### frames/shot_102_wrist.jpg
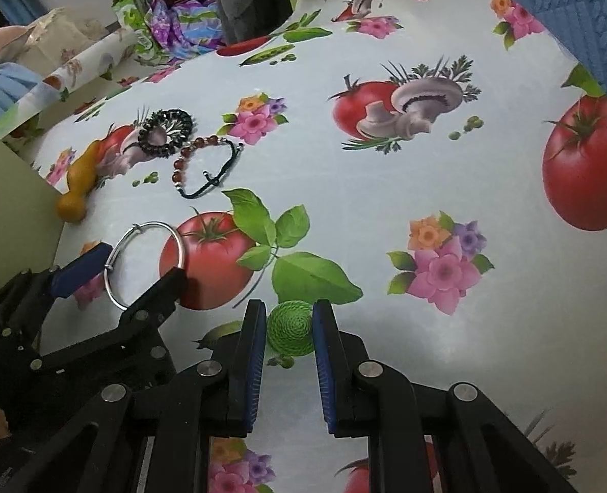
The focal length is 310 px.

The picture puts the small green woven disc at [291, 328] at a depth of 123 millimeters.
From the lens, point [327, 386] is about 80 millimeters away.
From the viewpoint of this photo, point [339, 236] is 184 millimeters away.
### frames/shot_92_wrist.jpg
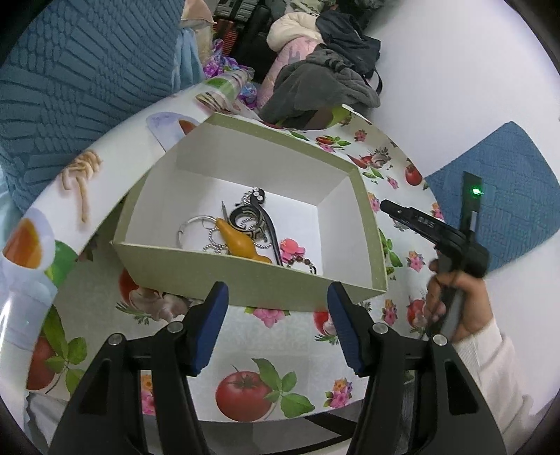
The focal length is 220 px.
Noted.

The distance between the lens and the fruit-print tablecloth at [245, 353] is 215 millimeters.
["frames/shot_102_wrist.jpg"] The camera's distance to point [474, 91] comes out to 174 millimeters.
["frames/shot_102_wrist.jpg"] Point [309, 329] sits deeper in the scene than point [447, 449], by 61 millimeters.
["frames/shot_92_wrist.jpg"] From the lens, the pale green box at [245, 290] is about 191 millimeters away.
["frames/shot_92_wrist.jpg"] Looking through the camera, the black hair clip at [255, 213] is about 295 millimeters away.
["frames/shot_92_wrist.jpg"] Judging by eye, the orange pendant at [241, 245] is 243 millimeters from the camera.
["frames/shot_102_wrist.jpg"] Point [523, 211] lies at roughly 132 millimeters from the camera.
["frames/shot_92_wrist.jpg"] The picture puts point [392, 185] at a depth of 552 millimeters.
